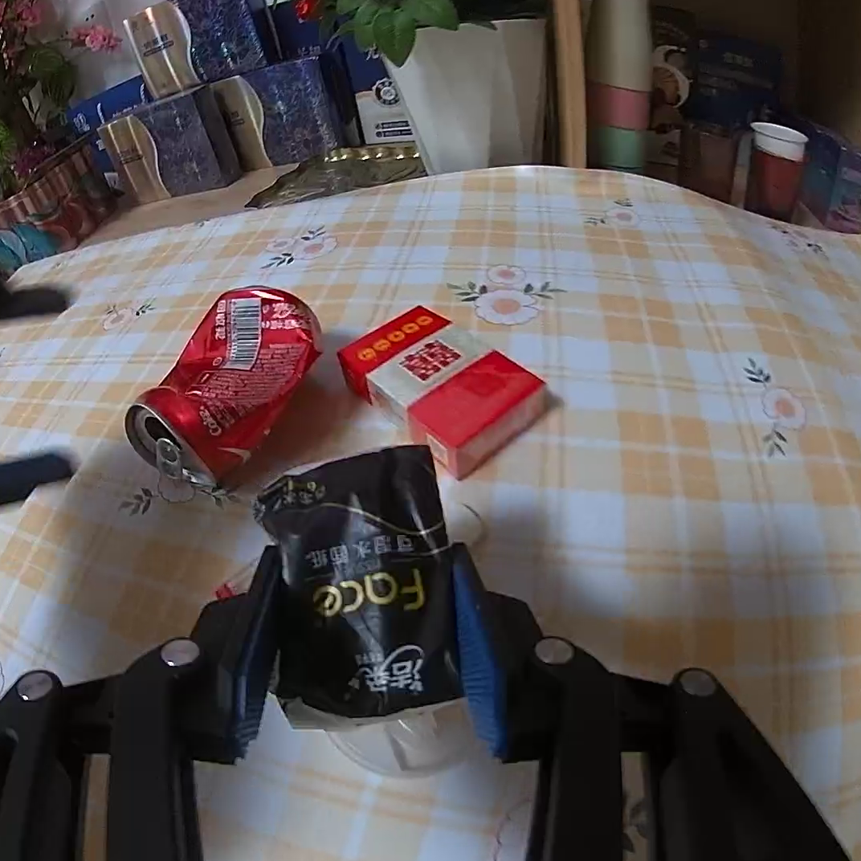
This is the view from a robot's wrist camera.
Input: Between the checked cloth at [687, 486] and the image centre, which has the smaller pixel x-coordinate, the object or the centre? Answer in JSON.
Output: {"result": "the centre"}
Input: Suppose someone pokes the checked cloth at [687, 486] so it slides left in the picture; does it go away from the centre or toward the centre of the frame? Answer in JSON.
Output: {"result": "toward the centre"}
